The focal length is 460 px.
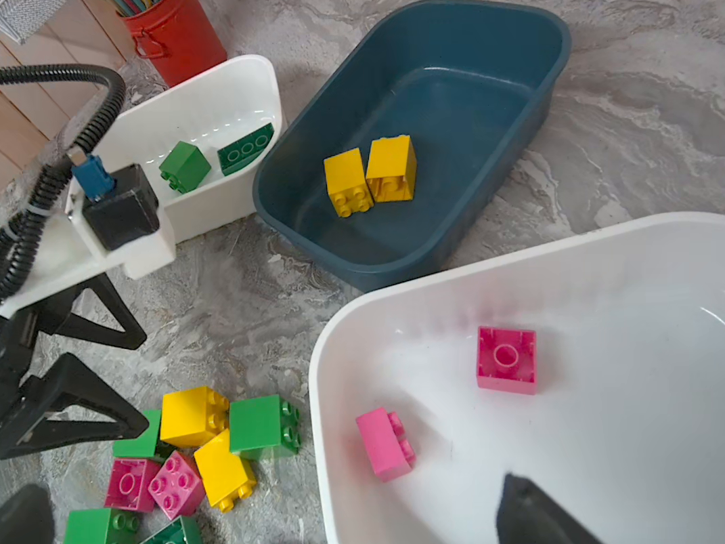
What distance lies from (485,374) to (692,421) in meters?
0.102

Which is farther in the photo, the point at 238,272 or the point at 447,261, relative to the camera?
the point at 238,272

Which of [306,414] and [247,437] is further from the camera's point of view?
[306,414]

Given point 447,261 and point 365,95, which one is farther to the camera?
point 365,95

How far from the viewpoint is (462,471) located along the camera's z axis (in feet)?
0.973

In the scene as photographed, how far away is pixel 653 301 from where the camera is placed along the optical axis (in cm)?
31.6

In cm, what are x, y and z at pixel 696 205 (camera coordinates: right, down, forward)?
(21.0, -4.2, 34.4)

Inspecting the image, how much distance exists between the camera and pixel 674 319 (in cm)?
31.2

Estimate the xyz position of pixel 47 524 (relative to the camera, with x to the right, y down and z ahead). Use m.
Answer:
(-0.063, 0.048, 0.082)

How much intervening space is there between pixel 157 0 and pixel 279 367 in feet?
1.349

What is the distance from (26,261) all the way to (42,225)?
1.7cm

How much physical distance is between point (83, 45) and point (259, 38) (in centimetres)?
33.7

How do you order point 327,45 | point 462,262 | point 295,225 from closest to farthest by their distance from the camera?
point 462,262 → point 295,225 → point 327,45

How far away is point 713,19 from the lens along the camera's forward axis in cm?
40.9

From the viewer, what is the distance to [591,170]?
374 mm

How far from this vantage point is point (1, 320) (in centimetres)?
20.1

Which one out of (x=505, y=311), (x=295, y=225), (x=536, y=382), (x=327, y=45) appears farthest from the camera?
(x=327, y=45)

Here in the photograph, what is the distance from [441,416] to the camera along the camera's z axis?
313 mm

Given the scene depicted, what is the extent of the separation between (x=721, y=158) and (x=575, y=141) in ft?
0.276

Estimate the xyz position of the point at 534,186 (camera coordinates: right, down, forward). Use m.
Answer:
(0.125, -0.062, 0.378)

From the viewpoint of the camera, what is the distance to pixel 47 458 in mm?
362

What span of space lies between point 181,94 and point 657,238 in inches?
16.97

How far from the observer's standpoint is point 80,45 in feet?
2.146
